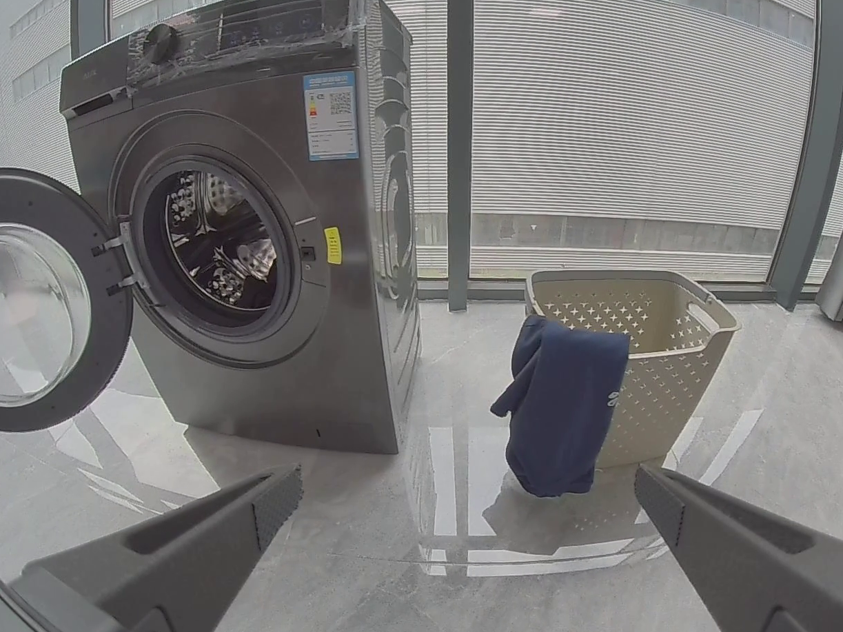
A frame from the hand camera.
Planning a pinch grasp on the navy garment located at (562, 398): how wide is it?
Best guess: 17.7 cm.
Report the depth value at the cream laundry basket located at (676, 328).
That's 73.5 cm.
